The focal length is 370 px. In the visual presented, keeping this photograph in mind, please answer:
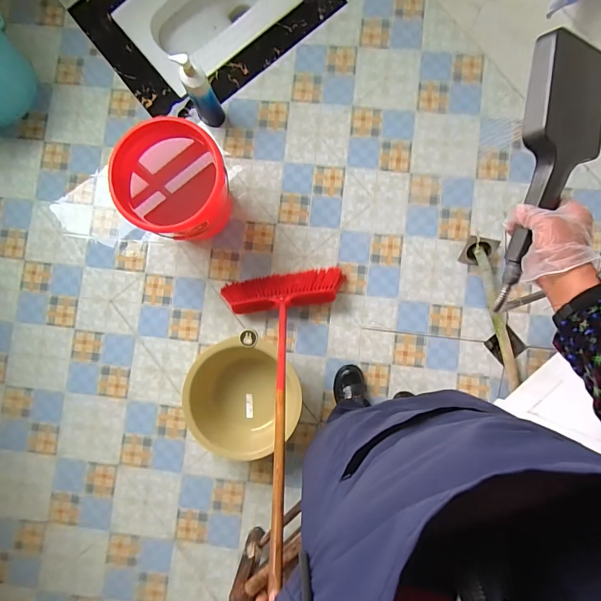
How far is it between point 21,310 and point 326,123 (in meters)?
1.209

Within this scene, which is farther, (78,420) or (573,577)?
(78,420)

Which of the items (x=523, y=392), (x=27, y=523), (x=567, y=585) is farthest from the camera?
(x=27, y=523)

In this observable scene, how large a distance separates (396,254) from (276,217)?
41.5 cm

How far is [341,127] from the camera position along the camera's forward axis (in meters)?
1.249

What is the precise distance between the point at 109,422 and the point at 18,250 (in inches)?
25.69

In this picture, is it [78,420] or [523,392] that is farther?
[78,420]

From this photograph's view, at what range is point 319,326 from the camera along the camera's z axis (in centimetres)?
121.3

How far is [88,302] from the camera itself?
4.120ft

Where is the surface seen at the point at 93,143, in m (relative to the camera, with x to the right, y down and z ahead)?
(-0.700, -0.533, 1.261)

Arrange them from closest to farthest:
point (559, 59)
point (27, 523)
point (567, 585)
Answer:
point (567, 585)
point (559, 59)
point (27, 523)

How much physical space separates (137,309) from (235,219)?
44.4 centimetres

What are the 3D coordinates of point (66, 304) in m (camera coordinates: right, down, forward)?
(-0.792, 0.014, 1.258)

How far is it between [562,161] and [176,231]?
88.8 centimetres

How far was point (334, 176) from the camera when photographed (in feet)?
4.079

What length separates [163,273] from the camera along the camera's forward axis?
1252 millimetres

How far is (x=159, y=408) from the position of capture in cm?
123.0

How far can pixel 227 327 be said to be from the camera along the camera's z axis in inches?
48.55

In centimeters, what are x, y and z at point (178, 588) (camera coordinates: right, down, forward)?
(-39.0, 92.0, 118.9)

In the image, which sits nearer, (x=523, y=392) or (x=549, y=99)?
(x=549, y=99)

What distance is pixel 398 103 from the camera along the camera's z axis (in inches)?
48.67

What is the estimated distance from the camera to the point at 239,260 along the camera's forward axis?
124.0 cm

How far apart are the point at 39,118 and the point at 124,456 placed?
1.171 m
